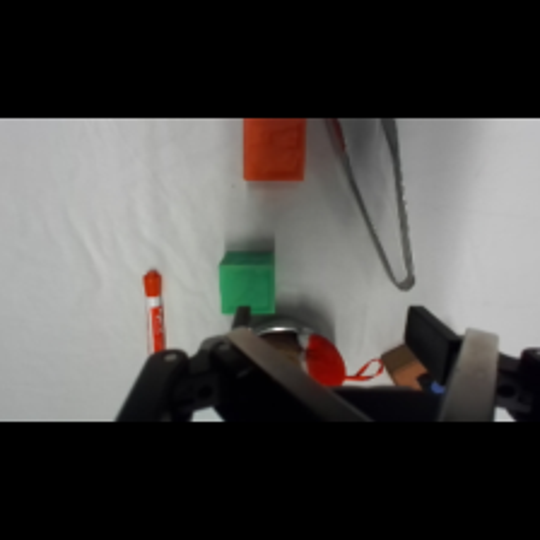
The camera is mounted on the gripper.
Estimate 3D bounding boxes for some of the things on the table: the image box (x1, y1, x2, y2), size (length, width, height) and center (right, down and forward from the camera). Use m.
green cube: [219, 251, 275, 316]; [0.060, 0.055, 0.052]; [-0.023, 0.011, 0.323] m

